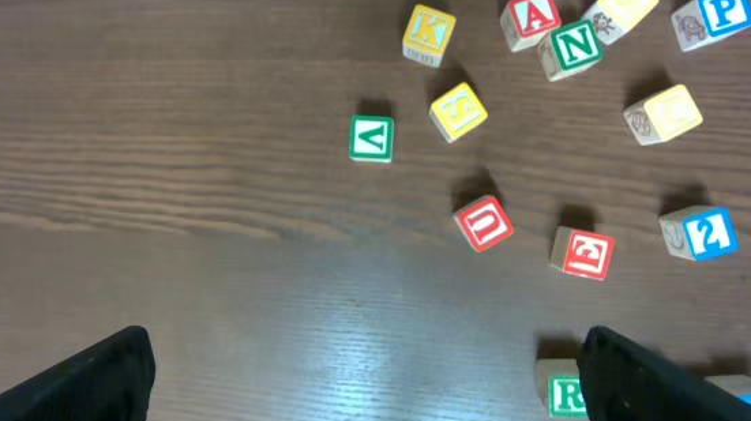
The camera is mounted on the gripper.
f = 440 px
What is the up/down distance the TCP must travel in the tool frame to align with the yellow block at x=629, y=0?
up: 6.1 centimeters
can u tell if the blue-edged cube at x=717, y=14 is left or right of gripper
right
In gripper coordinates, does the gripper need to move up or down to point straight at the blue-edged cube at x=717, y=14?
up
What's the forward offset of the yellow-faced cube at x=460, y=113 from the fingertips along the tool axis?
23.5 centimeters
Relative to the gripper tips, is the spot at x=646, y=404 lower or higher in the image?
lower
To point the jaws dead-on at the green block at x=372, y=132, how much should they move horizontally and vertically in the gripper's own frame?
right: 0.8 centimeters; down: 2.7 centimeters
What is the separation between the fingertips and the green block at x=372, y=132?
23.6 centimeters
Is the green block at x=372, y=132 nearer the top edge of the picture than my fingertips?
yes
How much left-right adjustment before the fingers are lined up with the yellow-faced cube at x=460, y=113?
right: 6.9 centimeters
